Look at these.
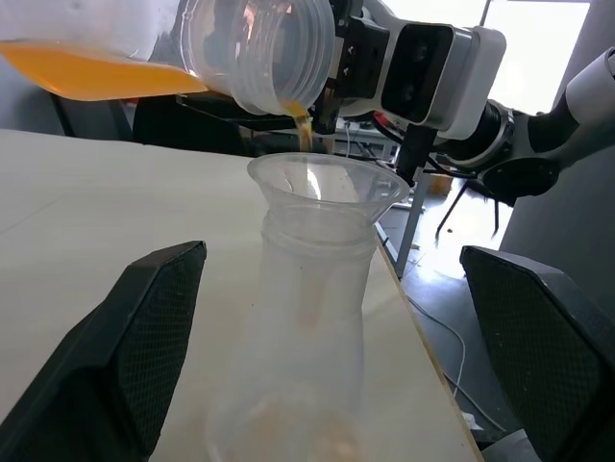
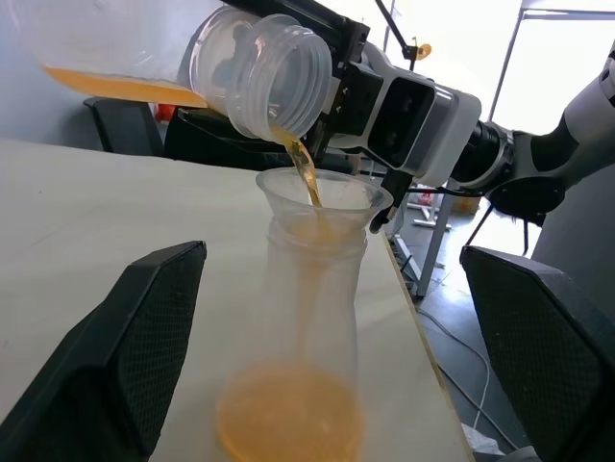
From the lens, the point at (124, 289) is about 7 centimeters away.
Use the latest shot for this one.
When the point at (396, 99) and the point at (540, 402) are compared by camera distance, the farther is the point at (396, 99).
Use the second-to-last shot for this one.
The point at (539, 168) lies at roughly 29 centimeters from the camera.
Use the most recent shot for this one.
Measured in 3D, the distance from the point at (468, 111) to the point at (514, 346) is 16 centimeters.
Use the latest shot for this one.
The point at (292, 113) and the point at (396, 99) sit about 7 centimeters from each other.
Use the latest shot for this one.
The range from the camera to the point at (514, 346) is 8 centimeters.
